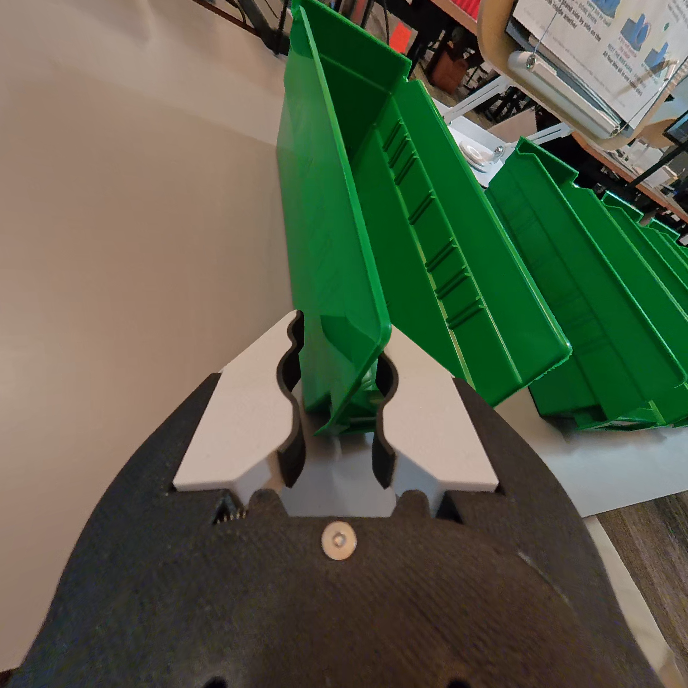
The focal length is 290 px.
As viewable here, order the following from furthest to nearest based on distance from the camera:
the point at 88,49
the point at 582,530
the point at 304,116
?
the point at 88,49 > the point at 304,116 > the point at 582,530

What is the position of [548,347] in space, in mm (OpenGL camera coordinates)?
(93, -1, -131)

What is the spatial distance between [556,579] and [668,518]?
240.2 centimetres

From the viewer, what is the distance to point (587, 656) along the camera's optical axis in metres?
0.039

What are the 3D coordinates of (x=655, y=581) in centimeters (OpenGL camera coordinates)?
(137.0, -104.3, -127.1)

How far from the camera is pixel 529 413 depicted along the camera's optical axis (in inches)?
10.30

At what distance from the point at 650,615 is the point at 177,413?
505mm

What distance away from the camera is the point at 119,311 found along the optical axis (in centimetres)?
15.3

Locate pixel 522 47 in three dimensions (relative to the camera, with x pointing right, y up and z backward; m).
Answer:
(0.203, 0.338, -0.329)

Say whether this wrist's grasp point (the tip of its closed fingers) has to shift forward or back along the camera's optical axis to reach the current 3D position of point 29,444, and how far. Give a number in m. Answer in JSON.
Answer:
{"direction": "back", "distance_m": 0.038}

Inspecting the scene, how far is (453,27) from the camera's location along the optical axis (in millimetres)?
3308

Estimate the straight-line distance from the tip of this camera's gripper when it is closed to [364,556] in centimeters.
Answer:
11.6

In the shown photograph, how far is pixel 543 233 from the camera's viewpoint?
0.907ft

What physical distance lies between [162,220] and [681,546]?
248.8 cm

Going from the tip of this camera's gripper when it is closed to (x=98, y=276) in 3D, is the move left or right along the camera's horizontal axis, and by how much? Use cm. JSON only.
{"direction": "left", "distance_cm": 13.3}

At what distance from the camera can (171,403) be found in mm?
143

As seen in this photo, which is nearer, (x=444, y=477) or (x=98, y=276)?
(x=444, y=477)

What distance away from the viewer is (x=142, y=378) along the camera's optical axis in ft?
0.469

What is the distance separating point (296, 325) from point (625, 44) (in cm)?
56.1

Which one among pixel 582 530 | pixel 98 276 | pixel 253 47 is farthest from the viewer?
pixel 253 47

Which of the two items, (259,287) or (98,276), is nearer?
(98,276)

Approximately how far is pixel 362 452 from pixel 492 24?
0.462 meters

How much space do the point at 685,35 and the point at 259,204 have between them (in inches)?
23.27

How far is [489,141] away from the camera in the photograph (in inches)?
25.33

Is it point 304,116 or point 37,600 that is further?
point 304,116

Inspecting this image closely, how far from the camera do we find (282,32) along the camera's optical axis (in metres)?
0.358

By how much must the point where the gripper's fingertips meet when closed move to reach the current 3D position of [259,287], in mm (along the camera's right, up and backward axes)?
(-58, 24, -46)
